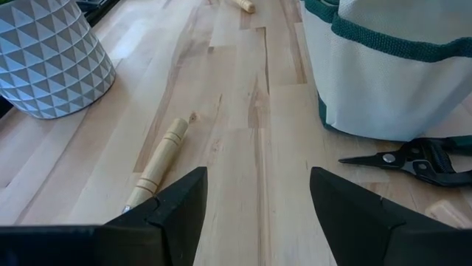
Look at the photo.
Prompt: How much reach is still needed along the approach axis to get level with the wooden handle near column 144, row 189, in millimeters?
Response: 70 mm more.

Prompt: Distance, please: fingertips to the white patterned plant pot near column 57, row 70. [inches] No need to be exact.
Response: Close to 11 in.

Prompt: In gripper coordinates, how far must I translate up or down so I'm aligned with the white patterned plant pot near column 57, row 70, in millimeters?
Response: You'd move 33 mm up.

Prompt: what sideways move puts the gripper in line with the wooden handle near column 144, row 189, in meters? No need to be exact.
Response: It comes to 0.09 m to the left.

